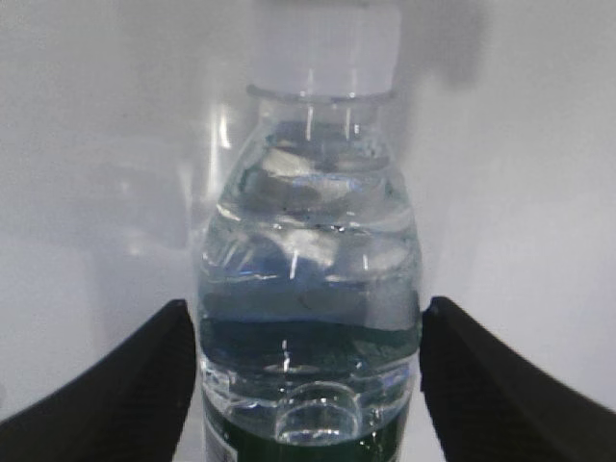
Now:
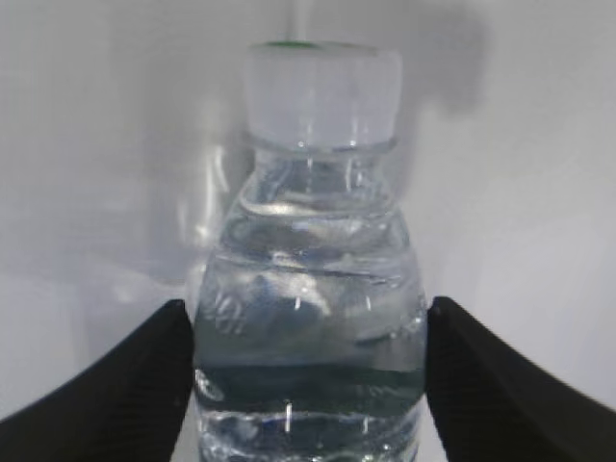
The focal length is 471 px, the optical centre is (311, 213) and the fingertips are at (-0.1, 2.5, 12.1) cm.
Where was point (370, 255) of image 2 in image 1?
[368, 212]
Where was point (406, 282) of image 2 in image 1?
[404, 241]
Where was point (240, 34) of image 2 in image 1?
out of view
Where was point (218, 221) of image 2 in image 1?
[222, 180]
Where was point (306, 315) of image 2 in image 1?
[306, 274]
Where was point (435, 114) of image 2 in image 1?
[436, 82]
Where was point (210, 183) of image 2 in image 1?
[215, 142]
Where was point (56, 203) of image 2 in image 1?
[69, 160]
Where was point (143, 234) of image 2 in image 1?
[151, 195]
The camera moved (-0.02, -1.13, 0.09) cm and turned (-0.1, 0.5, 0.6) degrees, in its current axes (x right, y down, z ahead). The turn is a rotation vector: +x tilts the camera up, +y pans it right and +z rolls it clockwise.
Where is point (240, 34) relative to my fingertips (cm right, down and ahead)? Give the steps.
Same point in image 1: out of view, so can't triangulate
Depth by eye ≈ 11.5 cm
Right of the camera = (x - centre x) · depth / focal length = (240 - 311) · 11.5 / 471 = -1.7 cm
Down from the camera = (y - centre y) · depth / focal length = (34 - 213) · 11.5 / 471 = -4.4 cm
From the fingertips = (right, down, depth) - fingertips = (-1.7, -4.4, 11.5) - (-0.1, 2.5, 12.1) = (-1.6, -6.9, -0.6) cm
Between the fingers? no
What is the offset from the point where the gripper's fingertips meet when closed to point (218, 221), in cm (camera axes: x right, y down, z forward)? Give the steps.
Same point in image 1: (222, 180)
Lens distortion: small
With the camera's turn undone = (222, 180) rotated by (0.1, -0.5, -0.6) degrees = (217, 180)
Disparity in y = 180 - 221 = -41 px
Pixels from centre = 180 - 213 = -33 px
Depth = (focal length · move down - pixels from centre · move ahead) / disparity = (471 · (-1.13) - (-33) · 0.09) / (-41) = (-532.23 - (-2.97)) / (-41) = -529.26 / (-41) = 12.9 cm
Right of the camera = (x - centre x) · depth / focal length = (218 - 311) · 12.9 / 471 = -2.5 cm
Down from the camera = (y - centre y) · depth / focal length = (221 - 213) · 12.9 / 471 = 0.2 cm
From the fingertips = (right, down, depth) - fingertips = (-2.5, 0.2, 12.9) - (-0.1, 2.5, 12.1) = (-2.4, -2.3, 0.8) cm
Between the fingers? no
